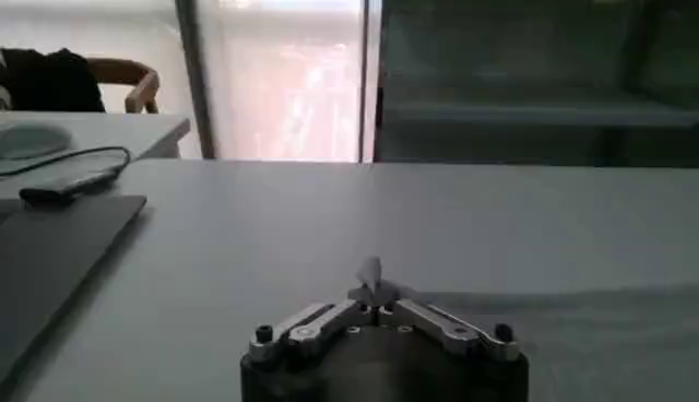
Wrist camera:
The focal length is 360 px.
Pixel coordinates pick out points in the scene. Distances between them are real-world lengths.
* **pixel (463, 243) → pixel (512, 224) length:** 64 millimeters
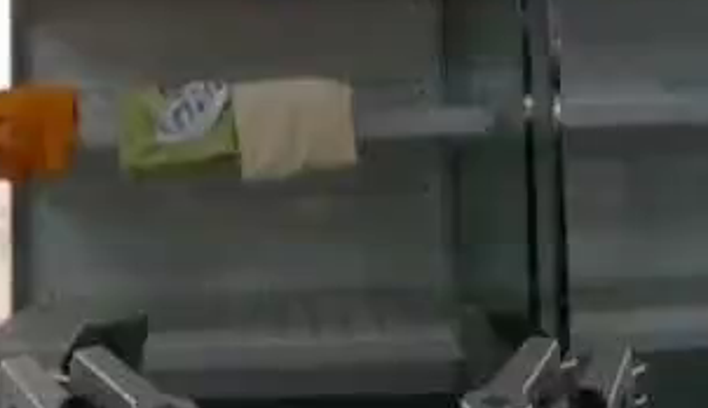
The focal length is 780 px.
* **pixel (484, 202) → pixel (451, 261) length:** 247 millimeters
